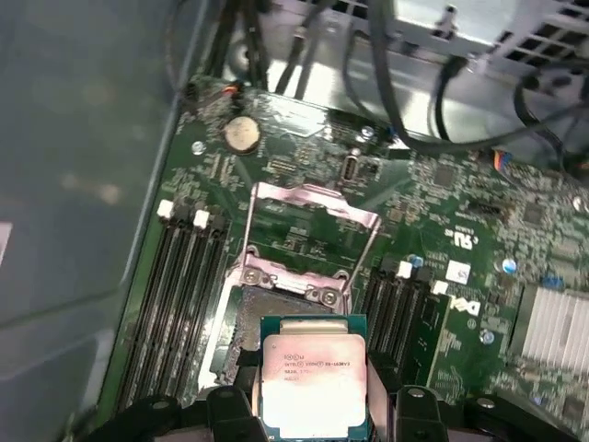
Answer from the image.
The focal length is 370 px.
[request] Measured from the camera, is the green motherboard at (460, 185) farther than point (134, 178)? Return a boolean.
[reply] true
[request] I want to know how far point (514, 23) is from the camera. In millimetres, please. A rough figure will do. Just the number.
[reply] 197
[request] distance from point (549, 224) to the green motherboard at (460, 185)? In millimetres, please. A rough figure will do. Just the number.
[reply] 60
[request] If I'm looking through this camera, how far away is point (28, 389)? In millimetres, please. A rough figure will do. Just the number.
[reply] 149
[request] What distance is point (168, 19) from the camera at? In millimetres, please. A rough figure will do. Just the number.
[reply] 177
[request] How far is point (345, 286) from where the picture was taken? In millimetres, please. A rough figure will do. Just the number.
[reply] 203
